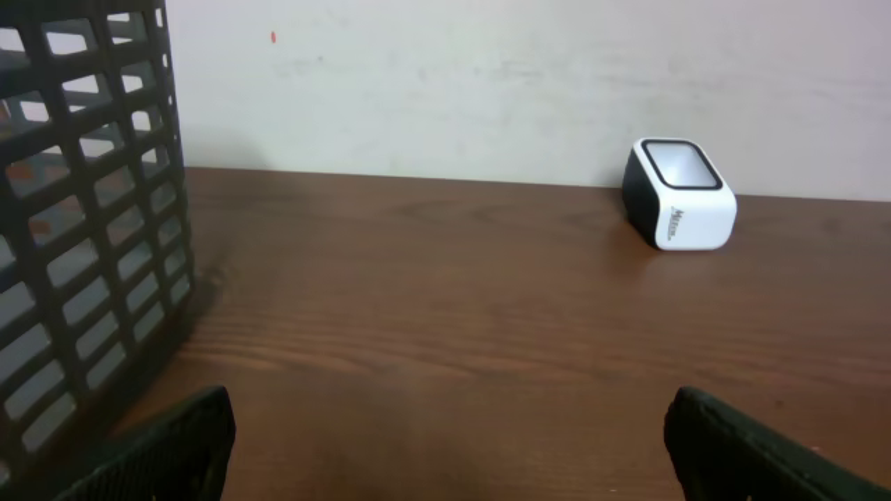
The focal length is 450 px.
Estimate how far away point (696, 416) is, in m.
0.084
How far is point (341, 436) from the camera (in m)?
0.272
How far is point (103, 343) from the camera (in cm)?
24.4
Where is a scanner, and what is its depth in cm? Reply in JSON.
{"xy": [680, 194], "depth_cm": 45.8}
